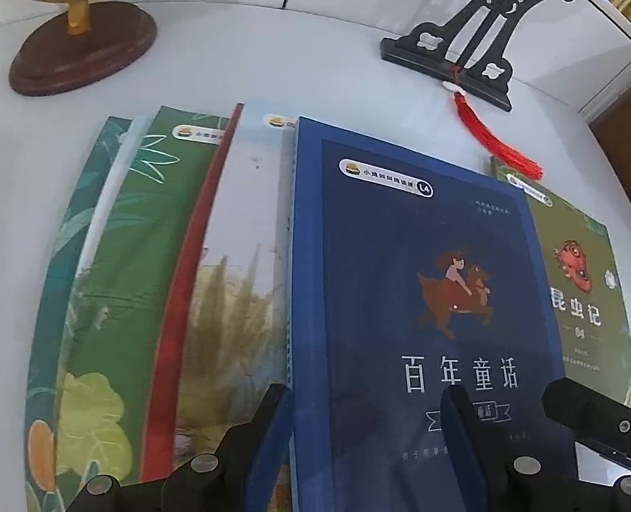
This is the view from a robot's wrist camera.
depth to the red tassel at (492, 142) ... 30.5 centimeters.
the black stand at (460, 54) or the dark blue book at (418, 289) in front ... The dark blue book.
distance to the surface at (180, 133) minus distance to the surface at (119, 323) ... 5.4 centimeters.
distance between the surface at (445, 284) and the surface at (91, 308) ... 16.2 centimeters.
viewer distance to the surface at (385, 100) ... 29.3 centimeters.
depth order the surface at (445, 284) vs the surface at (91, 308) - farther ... The surface at (445, 284).
